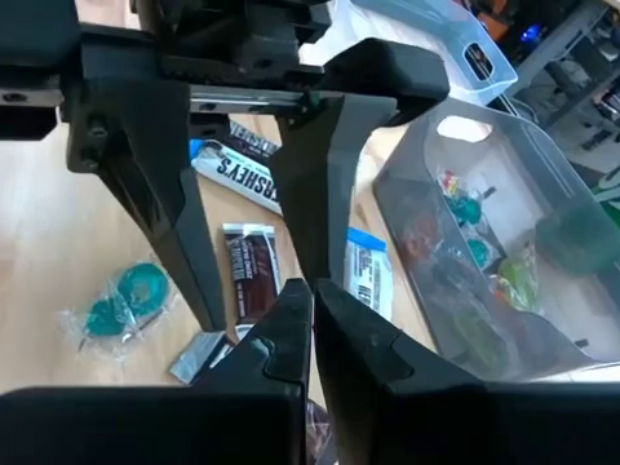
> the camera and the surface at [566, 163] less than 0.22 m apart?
no
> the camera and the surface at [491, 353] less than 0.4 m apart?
yes
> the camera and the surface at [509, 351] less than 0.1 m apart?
no
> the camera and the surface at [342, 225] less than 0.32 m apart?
yes
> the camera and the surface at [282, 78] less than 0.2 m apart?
yes
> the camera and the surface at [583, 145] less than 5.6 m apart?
yes
